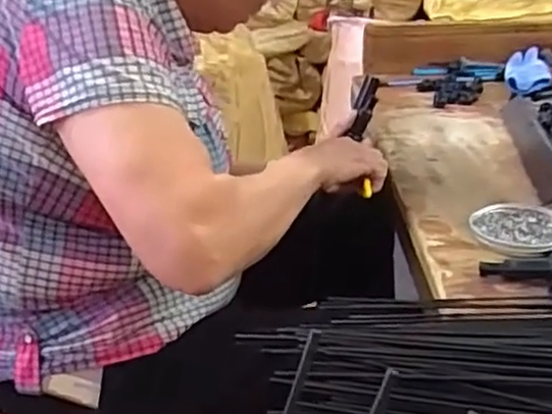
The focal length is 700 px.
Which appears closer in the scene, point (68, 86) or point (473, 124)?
point (68, 86)

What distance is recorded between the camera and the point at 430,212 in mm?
727

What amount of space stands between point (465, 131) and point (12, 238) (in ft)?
1.940

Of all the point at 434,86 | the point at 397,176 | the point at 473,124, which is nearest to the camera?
the point at 397,176

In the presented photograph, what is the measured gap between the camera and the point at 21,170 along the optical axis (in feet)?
2.243

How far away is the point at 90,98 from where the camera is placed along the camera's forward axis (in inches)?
23.52

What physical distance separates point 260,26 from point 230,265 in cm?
175.7

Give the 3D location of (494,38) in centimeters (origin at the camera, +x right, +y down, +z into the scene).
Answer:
(35.4, -27.4, 114.7)

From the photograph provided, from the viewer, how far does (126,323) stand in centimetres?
72.4

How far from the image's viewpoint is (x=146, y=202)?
0.570 m

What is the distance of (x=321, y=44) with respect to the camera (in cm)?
225.6

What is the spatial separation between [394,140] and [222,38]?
1.165 m

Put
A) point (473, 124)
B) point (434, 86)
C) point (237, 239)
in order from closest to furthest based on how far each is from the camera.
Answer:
point (237, 239) < point (473, 124) < point (434, 86)

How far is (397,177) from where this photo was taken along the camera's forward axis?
803mm

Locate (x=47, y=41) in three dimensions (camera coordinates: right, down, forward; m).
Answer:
(-0.205, -0.149, 0.619)

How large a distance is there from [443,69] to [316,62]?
114.3 centimetres

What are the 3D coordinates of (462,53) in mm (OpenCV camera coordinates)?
(306, -252, 1156)

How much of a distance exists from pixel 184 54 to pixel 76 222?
0.215 meters

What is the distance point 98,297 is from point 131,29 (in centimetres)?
28.6

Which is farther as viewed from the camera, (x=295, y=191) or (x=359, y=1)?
(x=359, y=1)

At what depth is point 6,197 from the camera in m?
0.696

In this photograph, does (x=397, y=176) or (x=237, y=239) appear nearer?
(x=237, y=239)

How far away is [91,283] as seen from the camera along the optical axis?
732 mm
